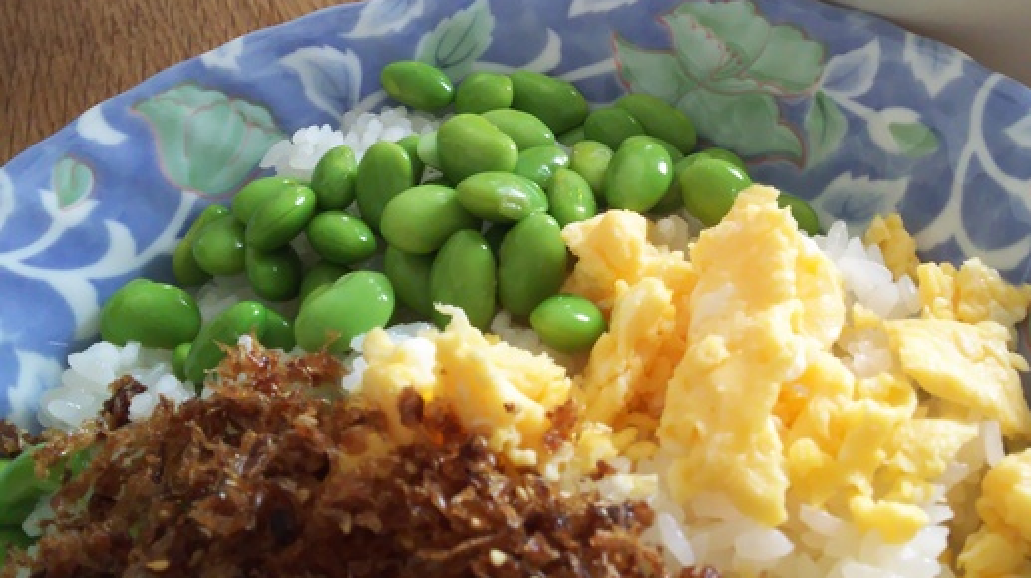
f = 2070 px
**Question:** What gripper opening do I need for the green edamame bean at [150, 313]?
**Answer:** 0.3 inches

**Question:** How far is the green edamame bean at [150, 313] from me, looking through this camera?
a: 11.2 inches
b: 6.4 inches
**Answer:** a

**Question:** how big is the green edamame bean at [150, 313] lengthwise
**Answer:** 0.6 inches

